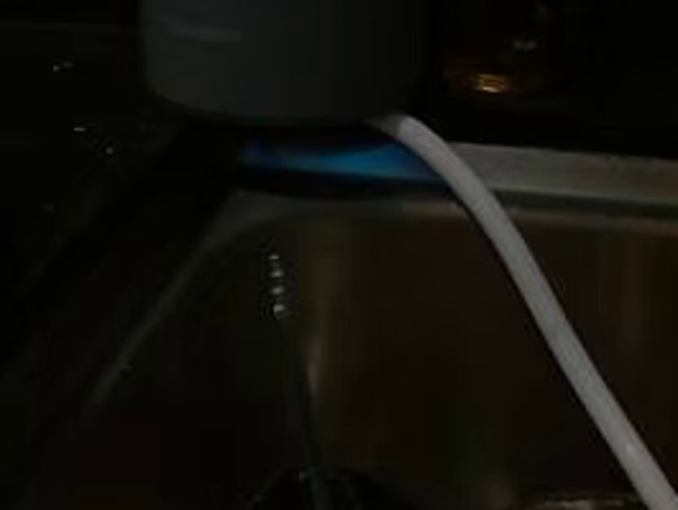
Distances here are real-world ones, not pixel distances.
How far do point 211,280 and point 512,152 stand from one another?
13.3 cm

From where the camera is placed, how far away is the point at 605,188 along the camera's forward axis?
401 millimetres

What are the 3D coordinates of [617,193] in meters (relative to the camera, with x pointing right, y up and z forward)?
(0.103, 0.022, 0.399)

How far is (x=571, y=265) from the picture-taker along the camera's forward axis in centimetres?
39.8

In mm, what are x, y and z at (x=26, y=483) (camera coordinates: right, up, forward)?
(-70, -51, 222)

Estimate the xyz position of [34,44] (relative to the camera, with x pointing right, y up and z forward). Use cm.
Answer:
(-14.3, 9.8, 47.9)

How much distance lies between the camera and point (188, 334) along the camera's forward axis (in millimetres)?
327

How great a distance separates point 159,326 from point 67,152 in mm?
78

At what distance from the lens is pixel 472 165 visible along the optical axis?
40.6 centimetres

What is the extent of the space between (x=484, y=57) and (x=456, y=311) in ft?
0.345

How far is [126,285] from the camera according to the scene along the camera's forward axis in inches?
11.77

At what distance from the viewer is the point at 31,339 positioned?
0.247 metres

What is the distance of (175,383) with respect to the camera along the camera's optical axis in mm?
314

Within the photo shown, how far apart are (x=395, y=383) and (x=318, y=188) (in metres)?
0.081

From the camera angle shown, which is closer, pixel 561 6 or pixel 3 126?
pixel 3 126

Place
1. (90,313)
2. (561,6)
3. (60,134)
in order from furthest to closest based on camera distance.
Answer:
(561,6) > (60,134) > (90,313)

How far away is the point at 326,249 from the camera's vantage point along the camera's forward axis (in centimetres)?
38.7

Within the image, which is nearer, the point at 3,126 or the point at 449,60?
the point at 3,126

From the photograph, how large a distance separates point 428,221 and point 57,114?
0.146m

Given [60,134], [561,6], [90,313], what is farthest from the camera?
[561,6]

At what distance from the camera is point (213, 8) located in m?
0.371

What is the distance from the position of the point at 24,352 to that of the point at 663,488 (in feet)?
0.666
